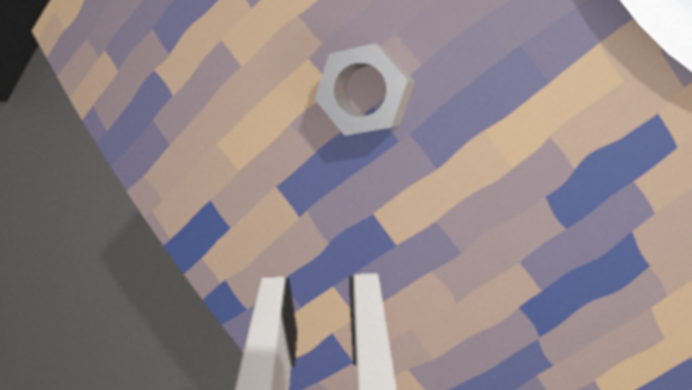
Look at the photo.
Where does the spot at (405, 126) sit, left or right, with respect to the gripper?
Answer: It's right for the spot at (405, 126).
How much left-right adjustment before the fingers are lined up with the nut seen at (339, 83)?
Answer: About 0.006 m to the right, I think.
I need the distance from the fingertips to the spot at (580, 85).
Answer: 0.157 m.
Please estimate how far the nut seen at (339, 83) lies ahead of the gripper tips along its pointing axis.
Answer: I'd say 0.119 m.
If the hand keeps moving straight where it points, how far until the fingertips are level with the spot at (405, 126)?
Answer: I'd say 0.115 m.
